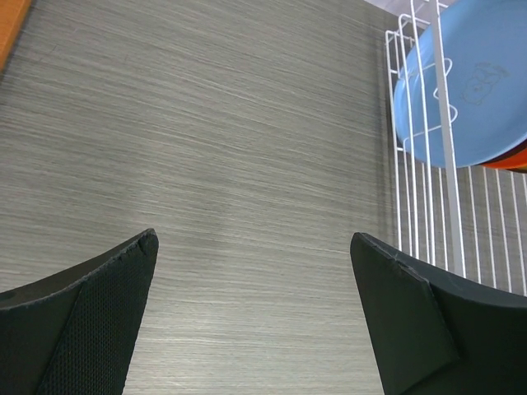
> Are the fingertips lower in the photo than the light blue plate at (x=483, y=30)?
Yes.
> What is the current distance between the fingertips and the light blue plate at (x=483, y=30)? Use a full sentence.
The light blue plate is located 374 mm from the end effector's fingertips.
